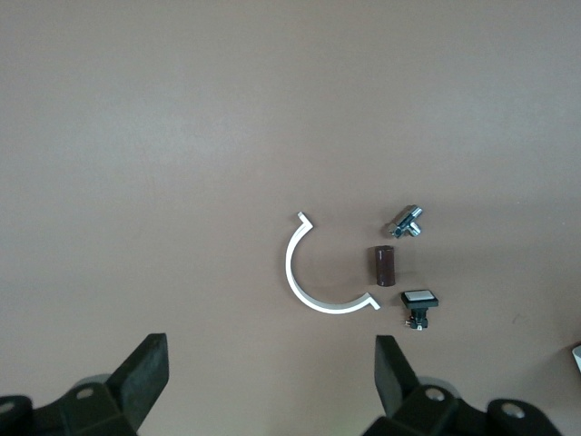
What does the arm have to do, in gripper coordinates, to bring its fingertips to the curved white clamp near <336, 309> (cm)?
In the end effector's own frame, reaching the curved white clamp near <336, 309> takes a move of 8.0 cm right, 11.6 cm down and 40.1 cm forward.

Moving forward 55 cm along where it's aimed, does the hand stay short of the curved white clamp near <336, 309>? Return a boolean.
false

